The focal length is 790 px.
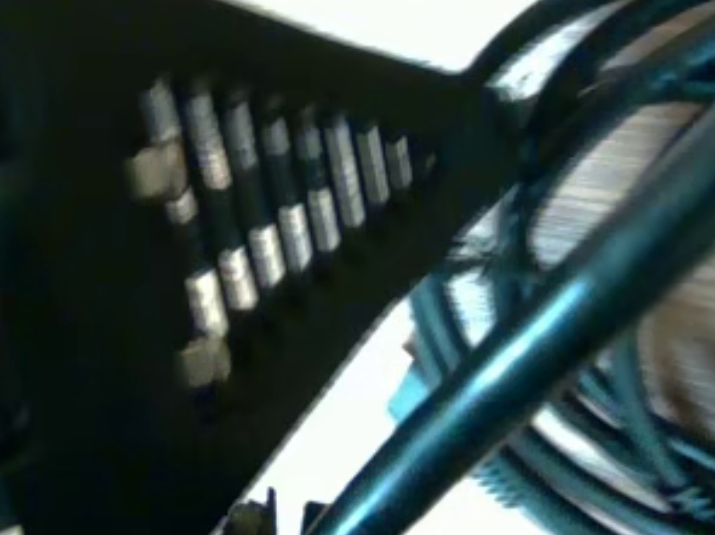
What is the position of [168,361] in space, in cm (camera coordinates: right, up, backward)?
(-2.1, -1.0, -8.6)

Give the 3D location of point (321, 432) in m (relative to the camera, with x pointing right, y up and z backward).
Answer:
(-0.012, -0.051, -0.243)

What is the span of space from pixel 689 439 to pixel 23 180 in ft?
0.46

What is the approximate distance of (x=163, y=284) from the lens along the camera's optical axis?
8.5cm

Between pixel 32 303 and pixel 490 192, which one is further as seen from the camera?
pixel 490 192

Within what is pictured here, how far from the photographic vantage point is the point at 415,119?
110mm

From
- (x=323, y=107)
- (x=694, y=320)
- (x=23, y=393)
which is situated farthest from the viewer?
(x=694, y=320)

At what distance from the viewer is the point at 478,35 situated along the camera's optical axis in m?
0.18

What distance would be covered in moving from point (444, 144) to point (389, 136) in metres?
0.01

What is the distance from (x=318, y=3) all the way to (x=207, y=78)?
136mm

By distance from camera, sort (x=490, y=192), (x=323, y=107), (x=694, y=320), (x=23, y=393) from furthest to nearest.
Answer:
(x=694, y=320) → (x=490, y=192) → (x=323, y=107) → (x=23, y=393)

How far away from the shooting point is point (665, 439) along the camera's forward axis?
6.36 inches

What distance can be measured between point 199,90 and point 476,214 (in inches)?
2.01

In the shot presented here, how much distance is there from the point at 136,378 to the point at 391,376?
0.14 metres

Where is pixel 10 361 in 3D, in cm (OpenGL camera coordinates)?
(-3.4, -0.9, -7.4)

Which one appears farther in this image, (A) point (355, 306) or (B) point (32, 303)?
(A) point (355, 306)

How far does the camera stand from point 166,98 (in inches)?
3.27

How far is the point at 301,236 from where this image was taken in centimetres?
10.0

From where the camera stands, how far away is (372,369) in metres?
0.22

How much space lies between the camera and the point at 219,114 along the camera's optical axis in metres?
0.09

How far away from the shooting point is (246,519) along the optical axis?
85 mm

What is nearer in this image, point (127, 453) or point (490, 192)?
point (127, 453)

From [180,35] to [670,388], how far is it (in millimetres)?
132
